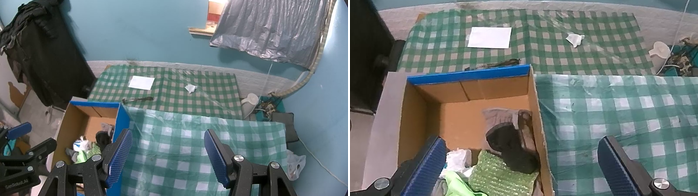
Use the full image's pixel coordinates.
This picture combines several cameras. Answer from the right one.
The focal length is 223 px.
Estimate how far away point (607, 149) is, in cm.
10.2
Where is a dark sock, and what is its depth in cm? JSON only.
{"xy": [513, 153], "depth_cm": 33.0}
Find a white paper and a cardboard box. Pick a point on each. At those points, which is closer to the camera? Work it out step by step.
White paper: at (490, 37), depth ≈ 98.6 cm
Cardboard box: at (421, 108), depth ≈ 40.8 cm
Comparison: 40.8 < 98.6
Closer: cardboard box
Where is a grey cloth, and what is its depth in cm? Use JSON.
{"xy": [499, 115], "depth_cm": 37.9}
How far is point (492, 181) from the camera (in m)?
0.328
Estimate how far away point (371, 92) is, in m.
1.023
